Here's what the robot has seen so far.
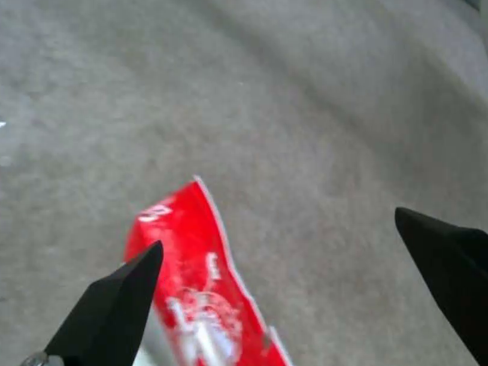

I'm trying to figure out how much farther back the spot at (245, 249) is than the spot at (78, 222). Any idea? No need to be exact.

Approx. 37mm.

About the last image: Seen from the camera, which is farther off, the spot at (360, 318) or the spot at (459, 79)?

The spot at (459, 79).

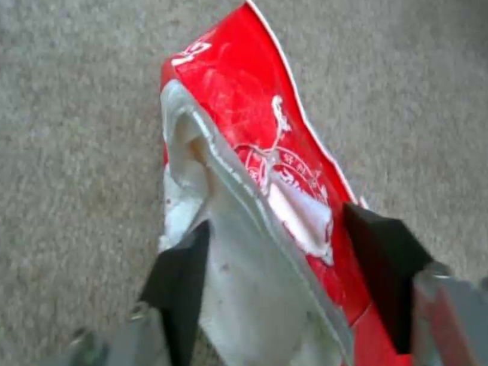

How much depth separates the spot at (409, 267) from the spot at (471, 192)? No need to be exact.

Approx. 107mm.

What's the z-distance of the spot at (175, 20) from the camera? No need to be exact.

Approx. 141mm.

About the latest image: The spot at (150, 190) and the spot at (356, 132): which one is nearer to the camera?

The spot at (150, 190).

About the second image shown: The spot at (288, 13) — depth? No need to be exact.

Approx. 164mm.

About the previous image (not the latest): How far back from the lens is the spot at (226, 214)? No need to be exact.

Approx. 234mm.

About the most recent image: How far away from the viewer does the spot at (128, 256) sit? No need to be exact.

Approx. 115mm.

